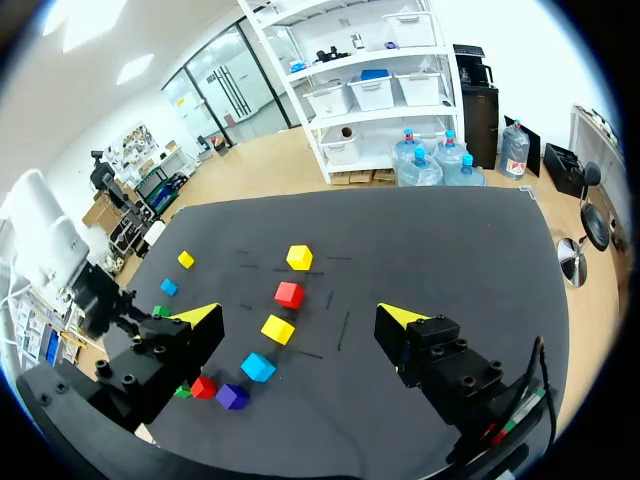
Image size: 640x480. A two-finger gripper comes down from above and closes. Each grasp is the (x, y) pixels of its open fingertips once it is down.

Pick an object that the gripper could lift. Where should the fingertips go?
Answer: [[180, 269], [197, 255]]

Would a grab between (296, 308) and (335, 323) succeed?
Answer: No

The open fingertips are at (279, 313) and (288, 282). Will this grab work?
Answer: Yes

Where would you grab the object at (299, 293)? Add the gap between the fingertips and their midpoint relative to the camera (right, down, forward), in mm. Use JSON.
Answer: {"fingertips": [[274, 304], [310, 289]], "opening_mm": 64, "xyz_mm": [-21, 101, 319]}

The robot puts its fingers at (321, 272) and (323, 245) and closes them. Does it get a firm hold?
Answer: No

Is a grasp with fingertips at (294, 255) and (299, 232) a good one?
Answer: No

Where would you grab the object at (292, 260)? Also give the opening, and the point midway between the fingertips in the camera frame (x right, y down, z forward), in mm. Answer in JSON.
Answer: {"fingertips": [[282, 264], [322, 257]], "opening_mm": 73, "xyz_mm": [-7, 49, 361]}

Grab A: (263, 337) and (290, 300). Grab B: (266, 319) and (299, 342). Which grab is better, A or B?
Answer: B

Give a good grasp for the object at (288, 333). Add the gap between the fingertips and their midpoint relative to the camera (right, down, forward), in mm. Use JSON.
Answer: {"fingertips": [[271, 349], [291, 315]], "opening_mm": 61, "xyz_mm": [-36, 146, 283]}

